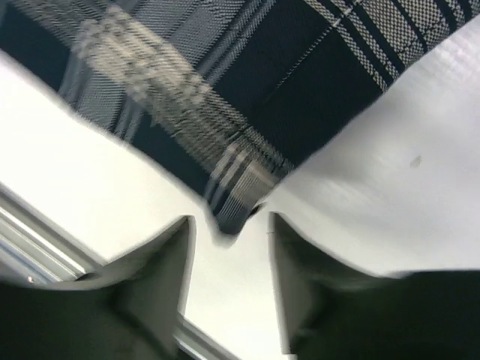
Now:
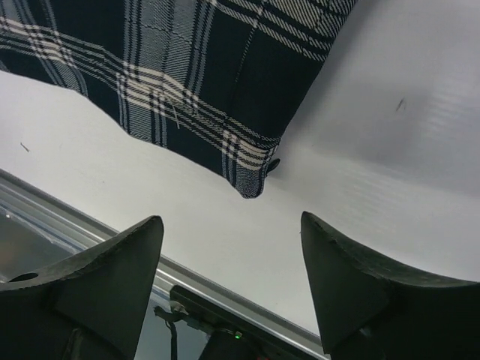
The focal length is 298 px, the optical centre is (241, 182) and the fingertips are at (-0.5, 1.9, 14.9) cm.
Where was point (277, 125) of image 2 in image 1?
[302, 151]
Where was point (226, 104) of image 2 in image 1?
[252, 107]
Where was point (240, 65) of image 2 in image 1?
[295, 64]
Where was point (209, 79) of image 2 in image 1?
[240, 68]
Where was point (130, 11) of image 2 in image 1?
out of view
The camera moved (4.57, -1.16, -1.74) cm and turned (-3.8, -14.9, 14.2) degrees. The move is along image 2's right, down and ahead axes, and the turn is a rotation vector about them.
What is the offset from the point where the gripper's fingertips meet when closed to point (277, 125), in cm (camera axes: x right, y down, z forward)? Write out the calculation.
Same point in image 1: (302, 151)
Lens distortion: small
Without the rotation = (302, 151) rotated by (3.8, 14.9, -14.2) degrees = (376, 101)
Shift in x = 376 - 277 = 99 px
Pixels from centre = 376 - 241 = 135 px
Depth = (focal length * move right - pixels from centre * move ahead) / shift = (298 * 4.57 - 135 * (-1.74)) / 99 = (1361.86 - (-234.9)) / 99 = 1596.76 / 99 = 16.1 cm
Right of the camera = (x - centre x) * depth / focal length = (277 - 241) * 16.1 / 298 = 1.9 cm
Down from the camera = (y - centre y) * depth / focal length = (125 - 182) * 16.1 / 298 = -3.1 cm
Offset = (right, down, depth) - fingertips = (1.9, -3.1, 16.1) - (-0.5, 1.9, 14.9) = (2.4, -5.0, 1.2) cm
Between the fingers? no
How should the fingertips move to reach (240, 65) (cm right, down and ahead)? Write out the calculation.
Same point in image 1: (295, 64)
Lens distortion: small
Without the rotation = (295, 64) rotated by (3.8, 14.9, -14.2) degrees = (345, 10)
Shift in x = 345 - 240 = 105 px
Pixels from centre = 345 - 241 = 104 px
Depth = (focal length * move right - pixels from centre * move ahead) / shift = (298 * 4.57 - 104 * (-1.74)) / 105 = (1361.86 - (-180.96)) / 105 = 1542.82 / 105 = 14.7 cm
Right of the camera = (x - centre x) * depth / focal length = (240 - 241) * 14.7 / 298 = 0.0 cm
Down from the camera = (y - centre y) * depth / focal length = (65 - 182) * 14.7 / 298 = -5.8 cm
Offset = (right, down, depth) - fingertips = (0.0, -5.8, 14.7) - (-0.5, 1.9, 14.9) = (0.5, -7.7, -0.2) cm
Between the fingers? no
